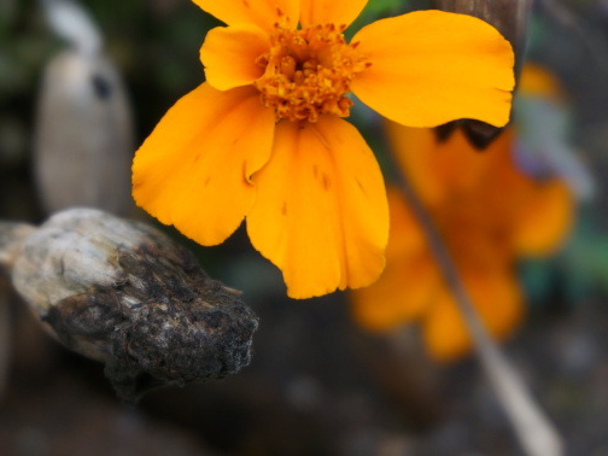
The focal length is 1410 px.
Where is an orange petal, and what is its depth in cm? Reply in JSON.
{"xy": [320, 208], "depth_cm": 12.2}
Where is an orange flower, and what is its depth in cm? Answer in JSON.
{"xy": [303, 94], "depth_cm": 12.4}
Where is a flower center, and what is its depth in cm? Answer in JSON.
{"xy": [309, 72], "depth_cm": 12.4}
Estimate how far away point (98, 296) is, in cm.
11.9
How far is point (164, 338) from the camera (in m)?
0.114
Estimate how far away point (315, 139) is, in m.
0.125
